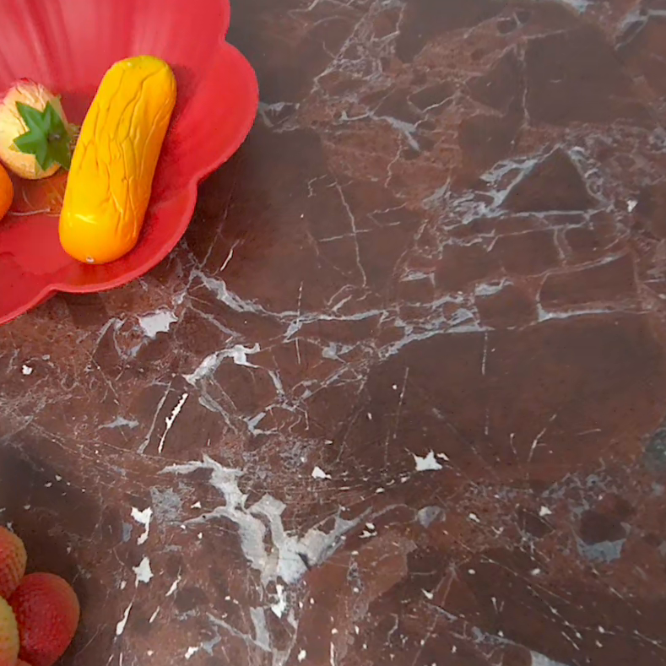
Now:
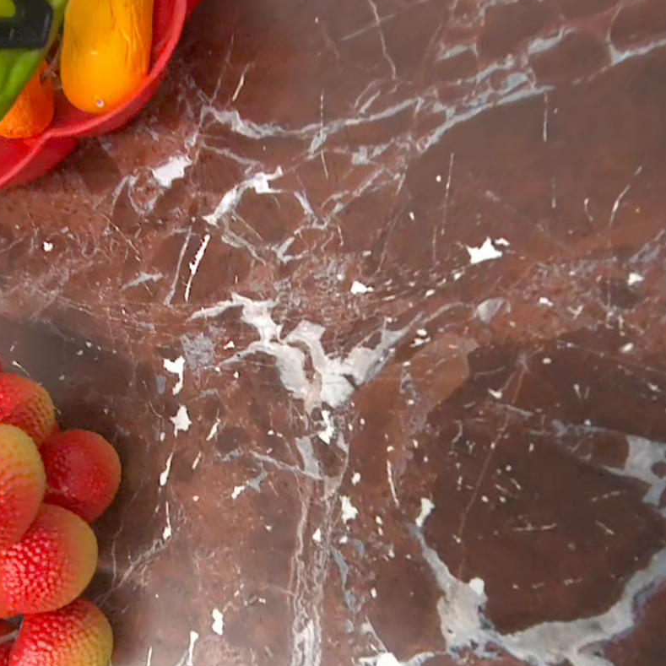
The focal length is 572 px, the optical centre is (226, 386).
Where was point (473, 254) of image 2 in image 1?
[418, 462]
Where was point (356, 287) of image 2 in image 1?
[317, 472]
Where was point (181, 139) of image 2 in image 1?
[169, 295]
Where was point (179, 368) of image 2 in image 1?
[146, 519]
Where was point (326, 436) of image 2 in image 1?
[278, 610]
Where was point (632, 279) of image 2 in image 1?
[543, 512]
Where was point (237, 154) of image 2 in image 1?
[220, 322]
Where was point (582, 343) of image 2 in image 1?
[500, 560]
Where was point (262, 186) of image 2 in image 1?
[241, 358]
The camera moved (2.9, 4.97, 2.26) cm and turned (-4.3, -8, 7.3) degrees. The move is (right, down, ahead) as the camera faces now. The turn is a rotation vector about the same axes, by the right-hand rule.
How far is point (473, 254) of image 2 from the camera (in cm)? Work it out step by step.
In image 1: (418, 462)
Lens distortion: small, but non-square pixels can throw off triangulation
Depth by eye ≈ 23.1 cm
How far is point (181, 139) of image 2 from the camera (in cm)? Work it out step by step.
In image 1: (169, 295)
Lens distortion: small, but non-square pixels can throw off triangulation
Depth by eye ≈ 29.9 cm
